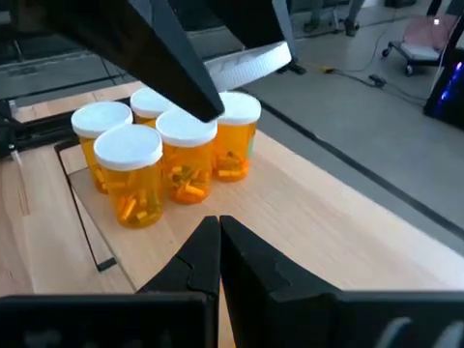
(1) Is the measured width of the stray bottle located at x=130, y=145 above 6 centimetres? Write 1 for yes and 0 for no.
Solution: 0
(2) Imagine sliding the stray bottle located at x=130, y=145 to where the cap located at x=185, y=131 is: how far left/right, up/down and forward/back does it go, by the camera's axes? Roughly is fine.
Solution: right 4 centimetres, up 1 centimetre, forward 1 centimetre
